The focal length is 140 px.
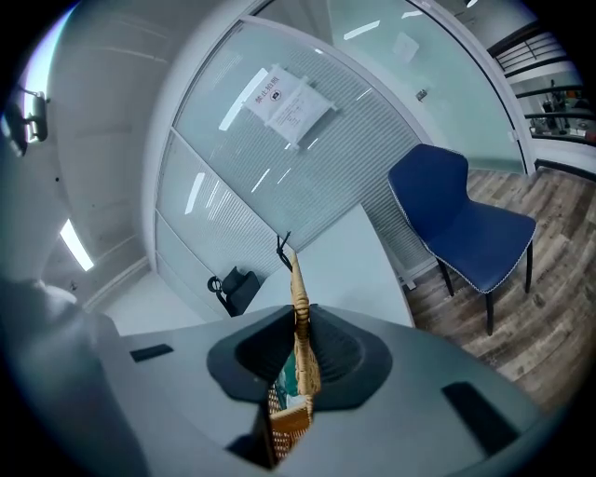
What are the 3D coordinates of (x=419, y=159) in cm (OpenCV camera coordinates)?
(54.0, -35.0, 48.1)

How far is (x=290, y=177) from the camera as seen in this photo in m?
0.836

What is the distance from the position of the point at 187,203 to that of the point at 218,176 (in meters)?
0.565

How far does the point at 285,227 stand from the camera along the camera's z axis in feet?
3.280

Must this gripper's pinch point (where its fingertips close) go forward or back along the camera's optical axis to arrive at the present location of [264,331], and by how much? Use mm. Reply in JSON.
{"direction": "back", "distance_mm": 34}

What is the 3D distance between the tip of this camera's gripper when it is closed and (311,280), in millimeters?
452

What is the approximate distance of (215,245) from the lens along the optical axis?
1.290m

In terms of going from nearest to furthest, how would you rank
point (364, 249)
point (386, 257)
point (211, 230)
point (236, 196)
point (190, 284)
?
point (386, 257), point (364, 249), point (236, 196), point (211, 230), point (190, 284)

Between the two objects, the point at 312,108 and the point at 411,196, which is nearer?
the point at 411,196

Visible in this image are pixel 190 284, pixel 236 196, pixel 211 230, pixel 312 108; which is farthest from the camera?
pixel 190 284

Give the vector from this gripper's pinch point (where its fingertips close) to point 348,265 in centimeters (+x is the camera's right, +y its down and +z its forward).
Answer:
(15.6, 3.7, 31.6)

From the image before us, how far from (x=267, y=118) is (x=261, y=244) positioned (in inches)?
35.18

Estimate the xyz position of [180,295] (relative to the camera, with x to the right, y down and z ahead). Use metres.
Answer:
(-2.760, 1.357, 2.479)

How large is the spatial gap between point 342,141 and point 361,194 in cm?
32.2

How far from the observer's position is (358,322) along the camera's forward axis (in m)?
0.076

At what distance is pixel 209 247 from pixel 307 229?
110.6 centimetres

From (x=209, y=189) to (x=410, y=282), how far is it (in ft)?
5.659

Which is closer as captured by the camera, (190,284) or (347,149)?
(347,149)

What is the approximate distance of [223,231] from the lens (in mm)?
1177

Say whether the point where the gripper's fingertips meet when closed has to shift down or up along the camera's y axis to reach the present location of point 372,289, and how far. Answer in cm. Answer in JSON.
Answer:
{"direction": "down", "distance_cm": 6.2}

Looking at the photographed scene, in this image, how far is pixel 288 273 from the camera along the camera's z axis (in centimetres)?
84.8

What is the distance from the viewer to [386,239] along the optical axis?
0.839m

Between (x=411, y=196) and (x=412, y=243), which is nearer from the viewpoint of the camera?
(x=411, y=196)

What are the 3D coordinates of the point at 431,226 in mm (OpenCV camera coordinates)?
(591, -43, 502)

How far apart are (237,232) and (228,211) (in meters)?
0.186

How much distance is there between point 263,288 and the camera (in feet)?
3.473

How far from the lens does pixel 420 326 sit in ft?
2.006
